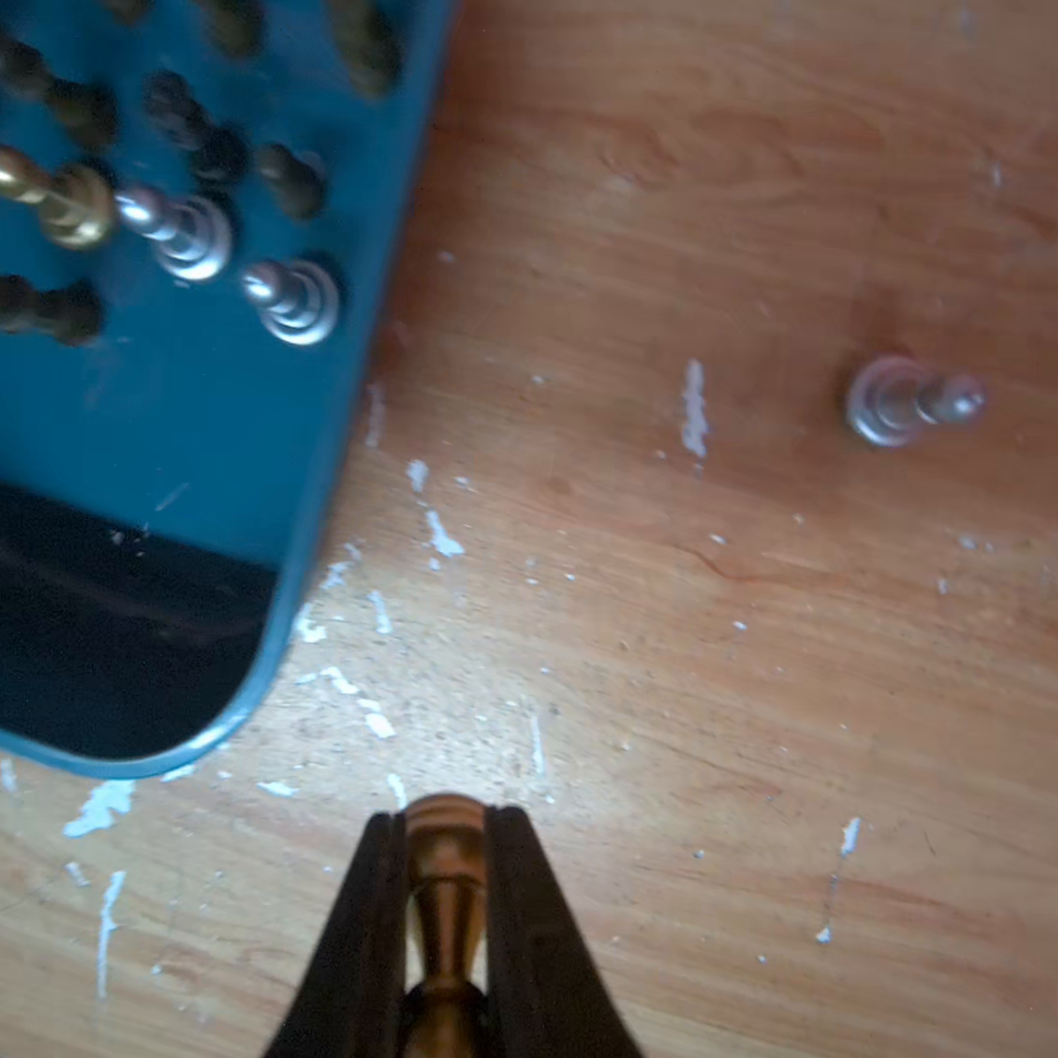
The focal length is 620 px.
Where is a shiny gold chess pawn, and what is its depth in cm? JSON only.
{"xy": [70, 195], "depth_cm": 19.6}
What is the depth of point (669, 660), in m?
0.20
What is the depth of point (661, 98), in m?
0.19
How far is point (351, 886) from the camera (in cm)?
7.7
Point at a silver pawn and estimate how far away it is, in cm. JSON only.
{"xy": [899, 399], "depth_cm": 17.5}
